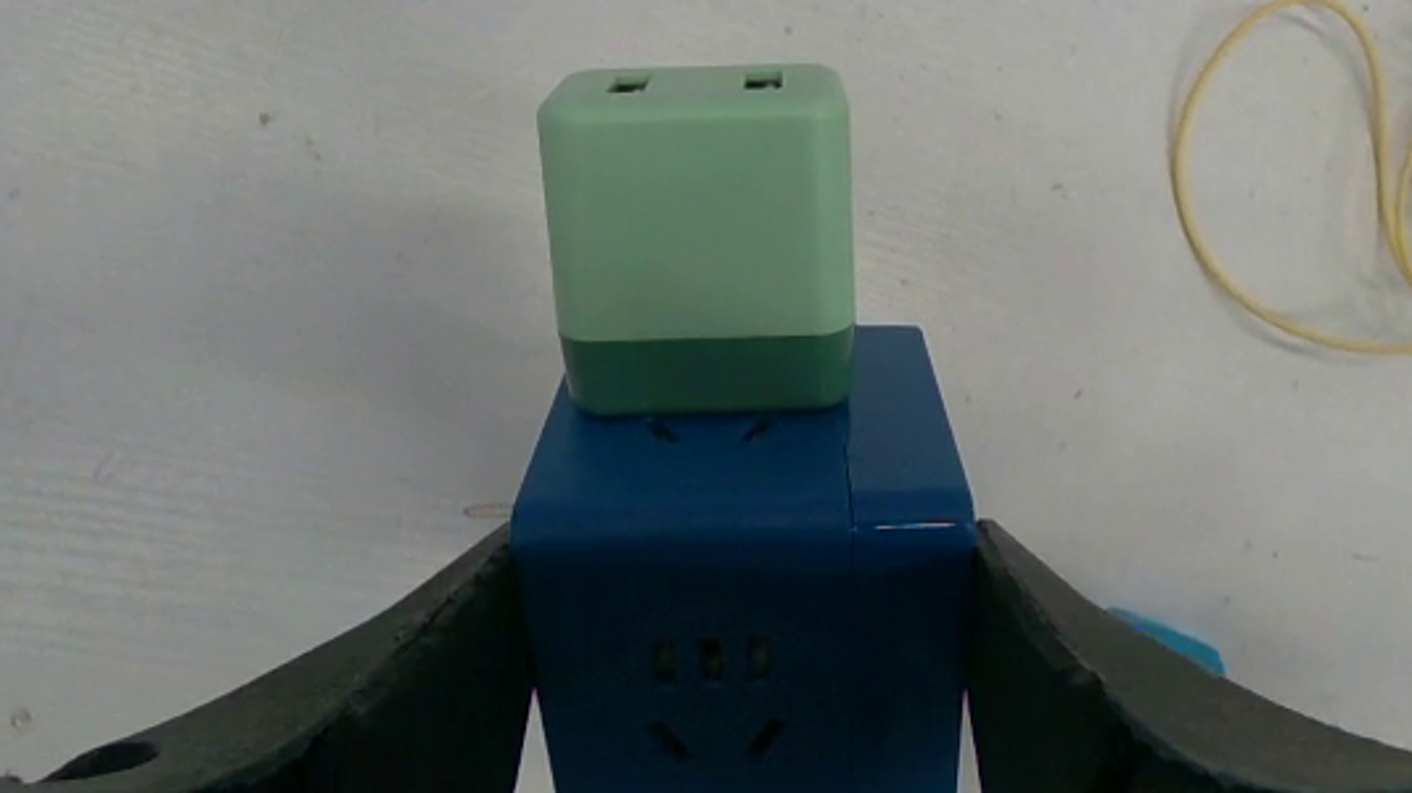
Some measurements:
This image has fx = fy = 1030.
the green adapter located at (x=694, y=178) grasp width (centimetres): 3.9
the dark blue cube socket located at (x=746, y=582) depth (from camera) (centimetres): 12.8
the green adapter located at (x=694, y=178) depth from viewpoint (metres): 0.131
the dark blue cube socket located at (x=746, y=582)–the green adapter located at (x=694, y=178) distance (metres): 0.051
